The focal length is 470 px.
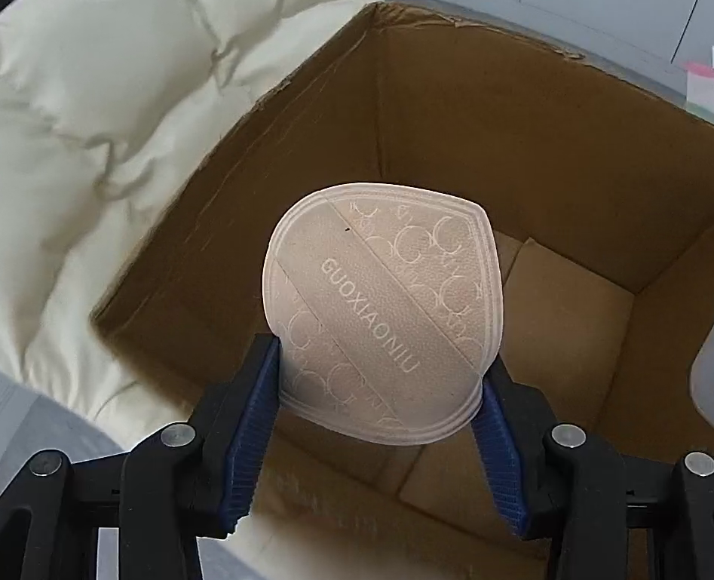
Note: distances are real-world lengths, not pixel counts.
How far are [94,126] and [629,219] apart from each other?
43.2 centimetres

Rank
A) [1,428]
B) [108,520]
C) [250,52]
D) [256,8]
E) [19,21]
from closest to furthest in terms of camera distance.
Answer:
[108,520] → [19,21] → [256,8] → [250,52] → [1,428]

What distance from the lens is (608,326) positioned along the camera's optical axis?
0.39 m

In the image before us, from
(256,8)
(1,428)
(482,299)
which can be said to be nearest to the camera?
(482,299)

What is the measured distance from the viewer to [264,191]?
0.958 feet

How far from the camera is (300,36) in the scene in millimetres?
396

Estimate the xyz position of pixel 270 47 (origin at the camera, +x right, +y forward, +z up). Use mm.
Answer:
(-86, 398, 231)

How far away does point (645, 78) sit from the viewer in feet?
3.36

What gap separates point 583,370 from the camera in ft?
1.22

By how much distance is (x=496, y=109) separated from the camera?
0.31 meters

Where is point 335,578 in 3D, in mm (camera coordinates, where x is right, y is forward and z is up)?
(-14, 234, -170)

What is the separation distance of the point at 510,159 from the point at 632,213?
109 millimetres

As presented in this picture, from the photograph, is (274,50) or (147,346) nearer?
(147,346)

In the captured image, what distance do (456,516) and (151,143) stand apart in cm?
40.0

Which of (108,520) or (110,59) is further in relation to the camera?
(110,59)

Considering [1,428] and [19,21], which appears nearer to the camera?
[19,21]

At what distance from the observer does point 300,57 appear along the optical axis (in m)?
0.40

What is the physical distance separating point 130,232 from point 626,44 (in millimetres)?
1278

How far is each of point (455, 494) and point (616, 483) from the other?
1.009 feet

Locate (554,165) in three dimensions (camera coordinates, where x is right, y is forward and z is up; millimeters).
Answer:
(151, 322, 92)

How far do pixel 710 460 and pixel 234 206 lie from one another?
26.3cm

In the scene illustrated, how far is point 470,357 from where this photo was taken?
0.340 ft

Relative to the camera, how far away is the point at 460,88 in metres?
0.31
